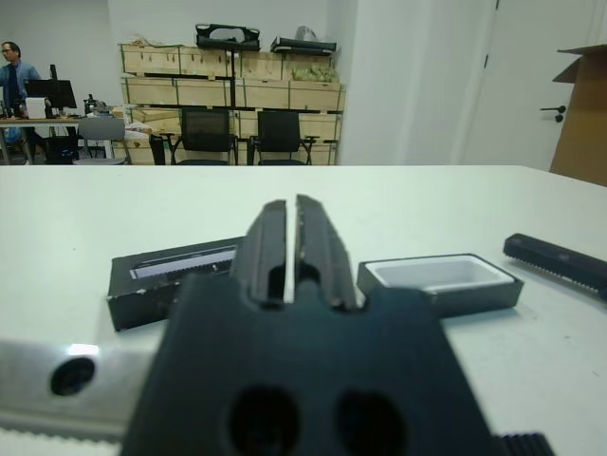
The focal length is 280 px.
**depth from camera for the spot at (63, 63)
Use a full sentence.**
From where the picture was taken, the spot at (63, 63) is about 96.0 inches away.

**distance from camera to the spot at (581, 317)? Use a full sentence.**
The z-distance from the camera to the spot at (581, 317) is 8.4 inches.

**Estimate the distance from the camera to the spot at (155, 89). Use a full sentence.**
The photo places the spot at (155, 89) at a depth of 69.6 inches.

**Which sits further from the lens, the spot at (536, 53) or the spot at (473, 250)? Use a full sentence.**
Ranking the spot at (473, 250) and the spot at (536, 53) by depth, the farther comes out as the spot at (536, 53).

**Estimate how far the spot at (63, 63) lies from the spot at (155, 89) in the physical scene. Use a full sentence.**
The distance from the spot at (155, 89) to the spot at (63, 63) is 58.3 inches.

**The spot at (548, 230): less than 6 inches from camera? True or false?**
false

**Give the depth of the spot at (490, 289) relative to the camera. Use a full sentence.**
Seen from the camera, the spot at (490, 289) lies at a depth of 8.5 inches.

